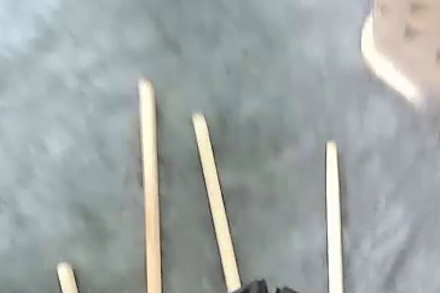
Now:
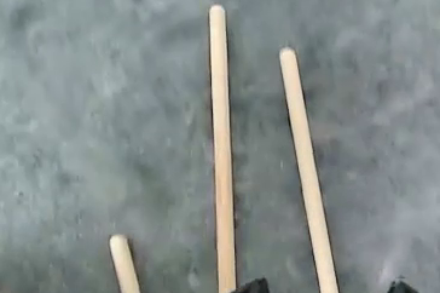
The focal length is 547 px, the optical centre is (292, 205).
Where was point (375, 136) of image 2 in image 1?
[272, 180]
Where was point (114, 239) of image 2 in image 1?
[61, 267]
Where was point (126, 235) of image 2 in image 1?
[71, 264]
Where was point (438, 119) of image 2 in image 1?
[319, 165]
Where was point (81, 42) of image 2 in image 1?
[36, 113]
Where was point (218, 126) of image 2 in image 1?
[147, 175]
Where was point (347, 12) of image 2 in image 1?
[249, 87]
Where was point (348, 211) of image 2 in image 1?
[251, 237]
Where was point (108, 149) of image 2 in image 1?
[56, 196]
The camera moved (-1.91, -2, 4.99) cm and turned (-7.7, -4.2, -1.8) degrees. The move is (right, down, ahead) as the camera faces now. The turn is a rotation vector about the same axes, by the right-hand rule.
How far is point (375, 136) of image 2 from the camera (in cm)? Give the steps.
Same point in image 1: (272, 180)
Lens distortion: small
With the camera's turn undone = (272, 180) rotated by (7.7, 4.2, 1.8) degrees = (314, 105)
Disparity in x = 314 - 375 = -61 px
Pixels from centre = 314 - 292 = 22 px
Depth = (focal length * move right - pixels from centre * move ahead) / disparity = (547 * (-1.91) - 22 * 4.99) / (-61) = (-1044.77 - 109.78) / (-61) = -1154.55 / (-61) = 18.9 cm
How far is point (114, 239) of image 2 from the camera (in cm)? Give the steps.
Same point in image 1: (61, 267)
Lens distortion: small
With the camera's turn undone = (61, 267) rotated by (7.7, 4.2, 1.8) degrees = (107, 186)
Disparity in y = 186 - 239 = -53 px
Pixels from centre = 186 - 205 = -19 px
Depth = (focal length * move down - pixels from centre * move ahead) / disparity = (547 * (-2) - (-19) * 4.99) / (-53) = (-1094 - (-94.81)) / (-53) = -999.19 / (-53) = 18.9 cm
